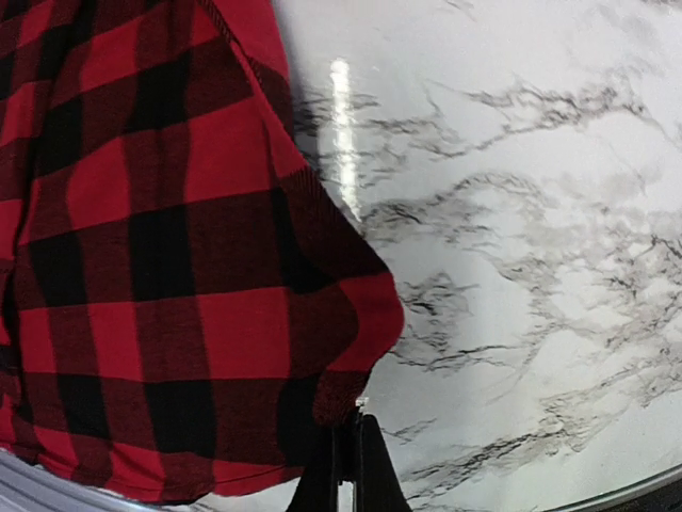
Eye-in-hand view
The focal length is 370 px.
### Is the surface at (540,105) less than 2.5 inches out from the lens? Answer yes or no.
No.

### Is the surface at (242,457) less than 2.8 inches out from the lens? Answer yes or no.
No.

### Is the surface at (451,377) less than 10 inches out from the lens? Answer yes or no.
Yes.

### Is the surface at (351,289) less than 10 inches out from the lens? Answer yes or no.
Yes.

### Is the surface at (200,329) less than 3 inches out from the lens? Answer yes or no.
No.

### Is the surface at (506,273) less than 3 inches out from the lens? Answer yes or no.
No.

